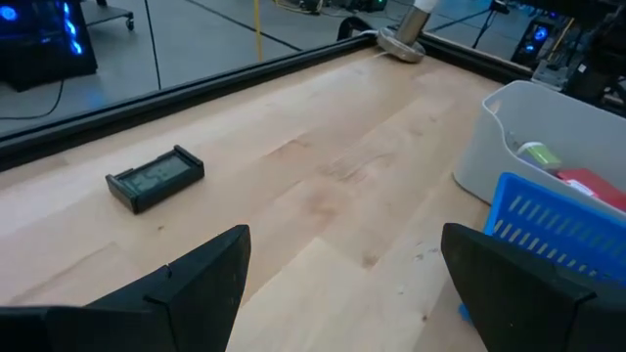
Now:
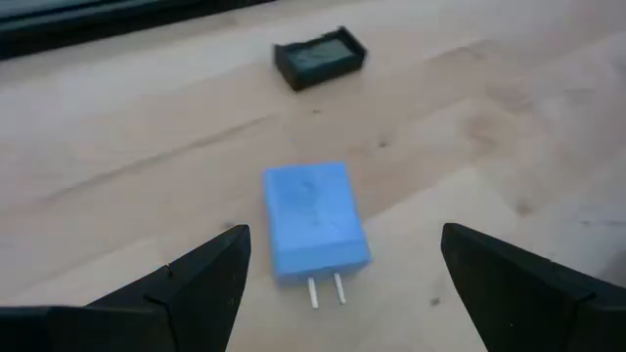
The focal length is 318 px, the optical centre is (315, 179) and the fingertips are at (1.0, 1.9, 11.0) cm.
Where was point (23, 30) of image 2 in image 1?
out of view
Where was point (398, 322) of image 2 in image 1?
out of view
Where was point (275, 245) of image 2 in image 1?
out of view
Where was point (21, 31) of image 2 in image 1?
out of view
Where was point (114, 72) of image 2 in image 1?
out of view
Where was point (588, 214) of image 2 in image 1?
[418, 249]
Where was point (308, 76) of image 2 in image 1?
[147, 197]
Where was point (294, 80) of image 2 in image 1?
[133, 204]
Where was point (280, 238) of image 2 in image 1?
out of view
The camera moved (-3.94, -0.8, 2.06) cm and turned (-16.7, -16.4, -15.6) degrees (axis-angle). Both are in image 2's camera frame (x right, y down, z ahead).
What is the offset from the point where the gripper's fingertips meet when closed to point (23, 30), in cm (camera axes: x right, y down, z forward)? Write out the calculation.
Match in image 1: out of view, so can't triangulate
Depth by eye ≈ 21.2 cm
Right of the camera = (x - centre x) * depth / focal length = (23 - 315) * 21.2 / 318 = -19.5 cm
Down from the camera = (y - centre y) * depth / focal length = (30 - 179) * 21.2 / 318 = -9.9 cm
Offset = (right, down, depth) - fingertips = (-19.5, -9.9, 21.2) - (1.0, 1.9, 11.0) = (-20.5, -11.8, 10.2) cm
Between the fingers? no
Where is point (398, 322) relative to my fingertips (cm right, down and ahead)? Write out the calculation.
Match in image 1: out of view, so can't triangulate
Depth by eye ≈ 16.3 cm
Right of the camera = (x - centre x) * depth / focal length = (398 - 315) * 16.3 / 318 = 4.3 cm
Down from the camera = (y - centre y) * depth / focal length = (322 - 179) * 16.3 / 318 = 7.3 cm
Offset = (right, down, depth) - fingertips = (4.3, 7.3, 16.3) - (1.0, 1.9, 11.0) = (3.3, 5.4, 5.3) cm
Between the fingers? no
